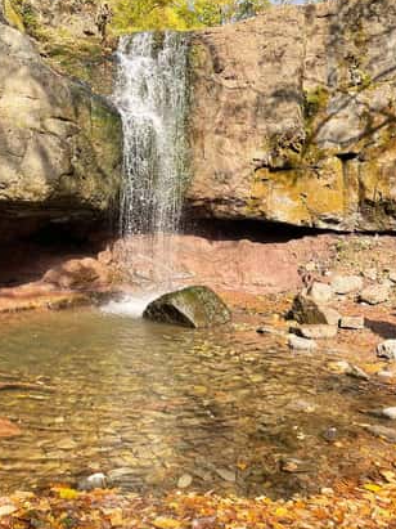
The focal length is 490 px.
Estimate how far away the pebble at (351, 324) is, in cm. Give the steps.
Edge pixels: (338, 322), (364, 322)
Real span: about 41.1 cm
Span in the image = 364 - 338 = 26 px
Depth = focal length * real span / span in the image = 490 * 41.1 / 26 = 774.6 cm
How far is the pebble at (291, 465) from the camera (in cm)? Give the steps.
Edge pixels: (279, 466), (301, 466)
Real span: about 15.1 cm
Span in the image = 301 - 279 = 22 px
Depth = focal length * real span / span in the image = 490 * 15.1 / 22 = 336.3 cm
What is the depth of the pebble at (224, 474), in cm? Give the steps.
Edge pixels: (215, 471), (236, 478)
Real span: about 14.5 cm
Span in the image = sqrt((236 - 215)^2 + (478 - 471)^2) = 22 px
Depth = focal length * real span / span in the image = 490 * 14.5 / 22 = 323.0 cm
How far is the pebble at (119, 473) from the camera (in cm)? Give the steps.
Edge pixels: (108, 477), (133, 468)
Real span: about 17.7 cm
Span in the image = sqrt((133 - 108)^2 + (477 - 468)^2) = 27 px
Depth = focal length * real span / span in the image = 490 * 17.7 / 27 = 321.2 cm
